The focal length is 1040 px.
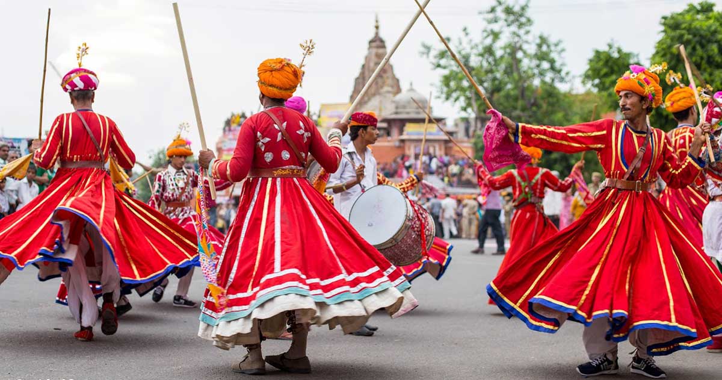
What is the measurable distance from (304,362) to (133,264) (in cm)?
194

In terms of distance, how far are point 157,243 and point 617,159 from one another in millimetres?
3664

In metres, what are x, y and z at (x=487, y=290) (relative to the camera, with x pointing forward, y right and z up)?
(6.88, 0.84, -0.67)

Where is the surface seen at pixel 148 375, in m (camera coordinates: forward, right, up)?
(6.45, -1.32, -1.15)

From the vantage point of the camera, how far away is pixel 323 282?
6.15m

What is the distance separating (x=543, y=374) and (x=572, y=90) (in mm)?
67471

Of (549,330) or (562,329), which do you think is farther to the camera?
(562,329)

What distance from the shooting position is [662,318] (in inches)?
244

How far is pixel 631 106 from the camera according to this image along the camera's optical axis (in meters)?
7.01

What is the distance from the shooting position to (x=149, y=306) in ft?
35.8

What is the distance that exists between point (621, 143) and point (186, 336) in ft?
12.5

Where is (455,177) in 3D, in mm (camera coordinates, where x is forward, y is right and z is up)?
(57188, 5221, 696)

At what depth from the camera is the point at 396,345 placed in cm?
821

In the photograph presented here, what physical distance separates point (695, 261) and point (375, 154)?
64.0 meters

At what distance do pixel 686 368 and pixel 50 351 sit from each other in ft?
14.6

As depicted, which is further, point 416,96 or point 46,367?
point 416,96

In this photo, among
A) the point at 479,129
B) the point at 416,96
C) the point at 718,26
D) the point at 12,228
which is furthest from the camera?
the point at 416,96

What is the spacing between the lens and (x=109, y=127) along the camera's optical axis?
8.32 m

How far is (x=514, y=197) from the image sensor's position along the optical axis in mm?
11422

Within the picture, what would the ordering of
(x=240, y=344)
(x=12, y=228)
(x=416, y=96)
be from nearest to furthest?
(x=240, y=344) < (x=12, y=228) < (x=416, y=96)

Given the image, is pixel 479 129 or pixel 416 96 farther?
pixel 416 96

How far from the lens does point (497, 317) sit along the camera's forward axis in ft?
34.6

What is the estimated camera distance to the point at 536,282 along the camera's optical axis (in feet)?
22.2
